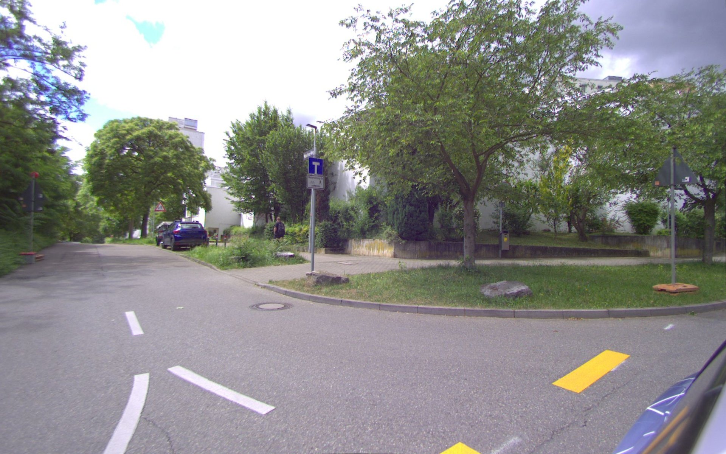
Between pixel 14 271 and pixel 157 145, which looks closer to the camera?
pixel 14 271

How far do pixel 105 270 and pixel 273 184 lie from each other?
17363 mm

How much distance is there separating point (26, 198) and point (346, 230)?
41.1 feet

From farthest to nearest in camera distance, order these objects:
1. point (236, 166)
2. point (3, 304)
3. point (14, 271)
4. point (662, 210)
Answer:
point (236, 166)
point (662, 210)
point (14, 271)
point (3, 304)

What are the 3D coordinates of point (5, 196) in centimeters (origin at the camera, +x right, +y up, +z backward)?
(-1513, 110, -1611)

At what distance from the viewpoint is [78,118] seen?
1499cm

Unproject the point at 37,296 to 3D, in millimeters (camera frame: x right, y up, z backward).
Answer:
(-6194, -1371, -7248)

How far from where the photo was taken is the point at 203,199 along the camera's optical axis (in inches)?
1503

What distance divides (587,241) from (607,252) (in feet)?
5.91

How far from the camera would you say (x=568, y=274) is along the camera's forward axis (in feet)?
34.1

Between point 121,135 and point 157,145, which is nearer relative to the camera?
point 121,135

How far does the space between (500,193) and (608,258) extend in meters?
6.55

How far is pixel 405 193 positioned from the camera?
13298mm

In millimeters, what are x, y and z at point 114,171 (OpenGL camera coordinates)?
(-20785, 4190, -32015)

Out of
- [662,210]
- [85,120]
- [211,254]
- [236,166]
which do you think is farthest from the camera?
[236,166]

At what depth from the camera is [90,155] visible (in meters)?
31.3

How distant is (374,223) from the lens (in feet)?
64.8

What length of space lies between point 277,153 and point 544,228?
17568 millimetres

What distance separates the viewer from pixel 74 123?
1514cm

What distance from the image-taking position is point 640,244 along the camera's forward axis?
58.9ft

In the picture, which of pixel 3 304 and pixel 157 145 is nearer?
pixel 3 304

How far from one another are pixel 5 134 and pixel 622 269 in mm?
20702

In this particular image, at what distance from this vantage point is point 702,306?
6.53 m
